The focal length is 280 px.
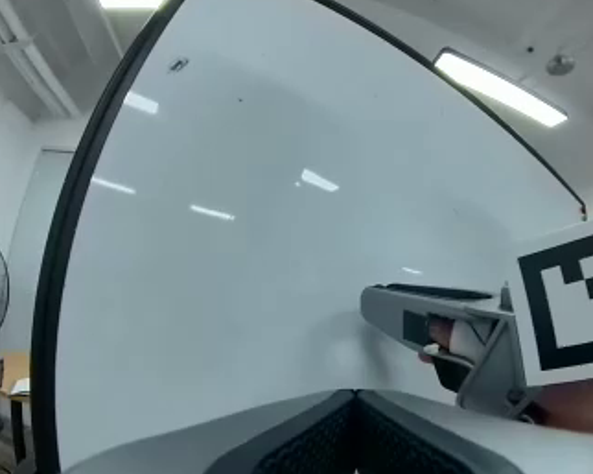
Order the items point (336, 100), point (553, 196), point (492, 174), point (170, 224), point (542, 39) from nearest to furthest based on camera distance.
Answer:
point (170, 224) < point (336, 100) < point (492, 174) < point (553, 196) < point (542, 39)

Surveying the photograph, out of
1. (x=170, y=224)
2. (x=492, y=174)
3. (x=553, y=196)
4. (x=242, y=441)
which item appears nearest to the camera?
(x=242, y=441)

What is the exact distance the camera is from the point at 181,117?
0.782 ft

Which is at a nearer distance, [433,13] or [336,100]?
[336,100]

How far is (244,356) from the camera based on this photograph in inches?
8.52

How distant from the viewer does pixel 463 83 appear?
1.50 metres

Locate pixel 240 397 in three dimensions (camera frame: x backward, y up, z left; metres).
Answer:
(-0.207, -0.127, 0.049)

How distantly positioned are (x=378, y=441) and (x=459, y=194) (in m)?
0.37

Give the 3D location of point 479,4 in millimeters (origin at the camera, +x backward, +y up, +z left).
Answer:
(-1514, 1875, -1302)

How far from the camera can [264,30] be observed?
0.29m

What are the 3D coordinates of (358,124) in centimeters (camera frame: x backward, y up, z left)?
(-30.7, 13.2, -6.8)

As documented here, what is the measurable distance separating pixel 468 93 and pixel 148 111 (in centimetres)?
50.9

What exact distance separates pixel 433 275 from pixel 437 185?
4.91 inches

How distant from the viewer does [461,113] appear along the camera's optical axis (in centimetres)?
39.8

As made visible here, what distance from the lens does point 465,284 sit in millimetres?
320

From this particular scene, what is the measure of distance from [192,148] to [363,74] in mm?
236

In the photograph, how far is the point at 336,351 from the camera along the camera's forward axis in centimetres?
24.2

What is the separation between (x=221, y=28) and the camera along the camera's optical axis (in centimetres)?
26.8

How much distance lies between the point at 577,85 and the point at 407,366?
322.5 cm

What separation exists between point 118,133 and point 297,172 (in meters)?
0.16

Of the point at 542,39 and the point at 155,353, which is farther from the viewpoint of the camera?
the point at 542,39

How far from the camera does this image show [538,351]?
0.08 meters

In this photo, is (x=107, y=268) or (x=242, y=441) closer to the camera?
(x=242, y=441)
